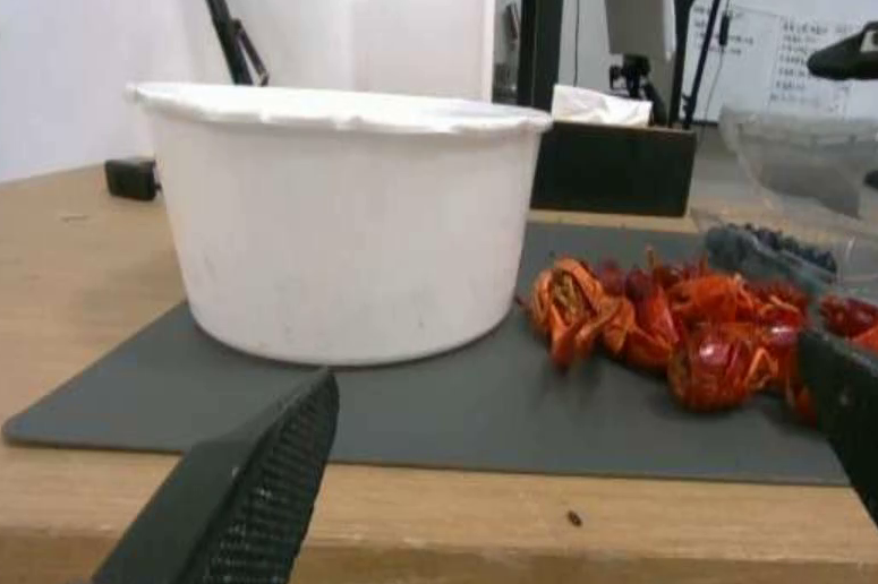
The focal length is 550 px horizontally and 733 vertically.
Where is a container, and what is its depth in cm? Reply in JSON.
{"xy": [349, 224], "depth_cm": 24.0}
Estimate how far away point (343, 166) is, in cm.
22.9
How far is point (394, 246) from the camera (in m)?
0.250
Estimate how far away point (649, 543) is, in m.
0.189
